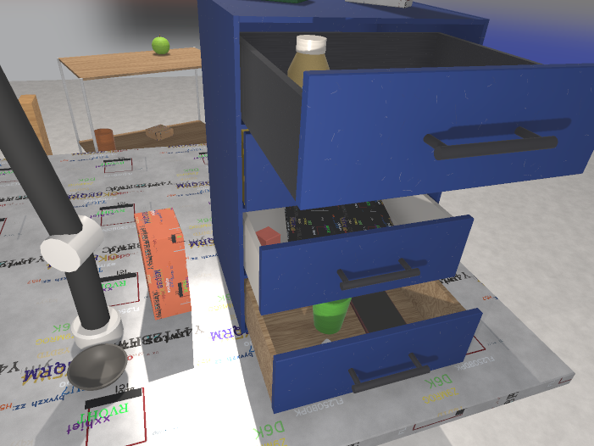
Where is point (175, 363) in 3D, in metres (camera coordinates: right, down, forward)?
(-0.190, 0.220, 0.664)

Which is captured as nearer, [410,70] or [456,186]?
[410,70]

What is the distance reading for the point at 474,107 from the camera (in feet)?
1.184

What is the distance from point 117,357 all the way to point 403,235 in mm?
470

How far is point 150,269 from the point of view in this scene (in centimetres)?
67.8

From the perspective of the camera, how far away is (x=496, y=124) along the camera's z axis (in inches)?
14.91

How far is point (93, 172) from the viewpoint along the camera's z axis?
1185mm

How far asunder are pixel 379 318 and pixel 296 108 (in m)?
0.503

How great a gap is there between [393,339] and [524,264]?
188.0 centimetres

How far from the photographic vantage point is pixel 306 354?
54.5 centimetres

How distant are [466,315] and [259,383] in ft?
1.061

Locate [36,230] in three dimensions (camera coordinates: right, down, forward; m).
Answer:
(-0.575, 0.017, 0.942)

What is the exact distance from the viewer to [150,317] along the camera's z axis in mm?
742

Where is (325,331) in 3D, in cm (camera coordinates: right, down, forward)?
(4.9, 18.2, 71.4)

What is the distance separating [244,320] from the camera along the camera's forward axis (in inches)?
27.82

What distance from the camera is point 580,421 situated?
4.683 ft

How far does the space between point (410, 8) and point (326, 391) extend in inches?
22.28

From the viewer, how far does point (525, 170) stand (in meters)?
0.423

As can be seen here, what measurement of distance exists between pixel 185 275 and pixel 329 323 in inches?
9.97
